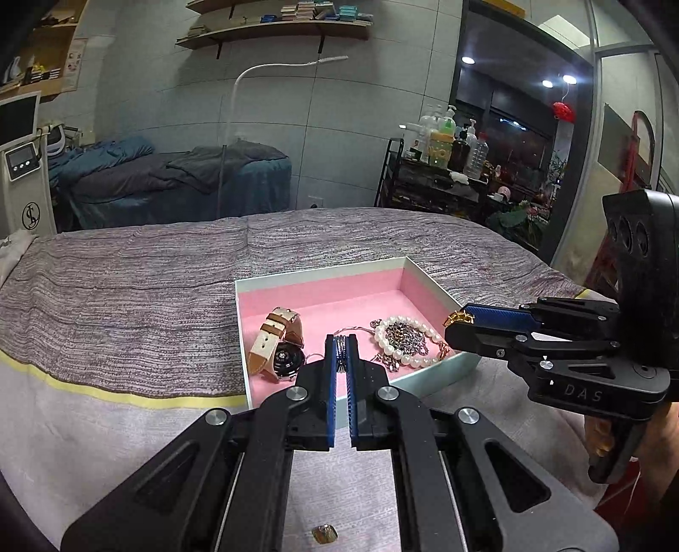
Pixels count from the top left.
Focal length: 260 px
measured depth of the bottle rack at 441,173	78.3 centimetres
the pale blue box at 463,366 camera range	19.3 centimetres
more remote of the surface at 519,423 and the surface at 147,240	the surface at 147,240
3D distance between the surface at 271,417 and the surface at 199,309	23.8 centimetres
